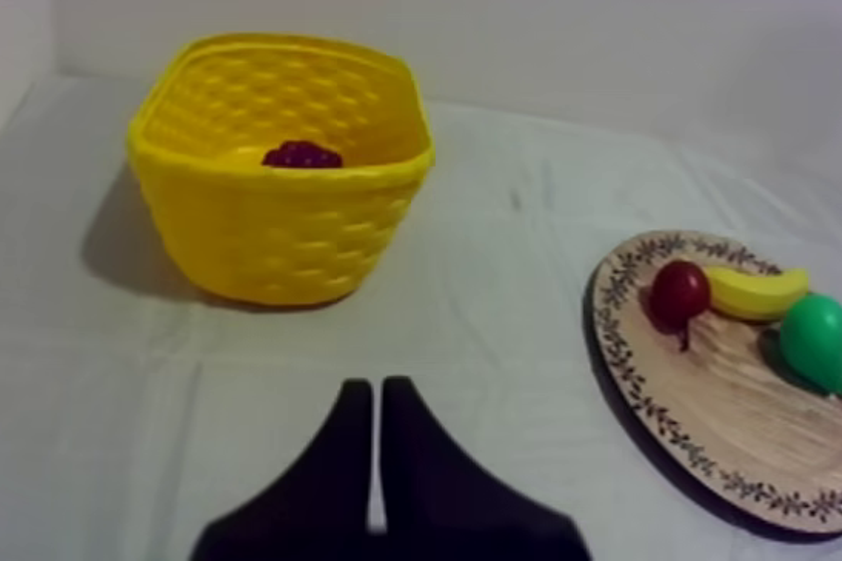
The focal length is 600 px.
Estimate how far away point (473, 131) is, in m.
0.642
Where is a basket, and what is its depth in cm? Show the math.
Pixel: (280, 213)
Opposite edges: (133, 170), (428, 170)
Apparent span = 428 - 133 = 295 px
True span ≈ 17.6 cm
Distance = focal length · true span / apparent span = 600 · 17.6 / 295 = 35.8 cm
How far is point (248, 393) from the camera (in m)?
0.346
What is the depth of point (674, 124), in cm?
70.7
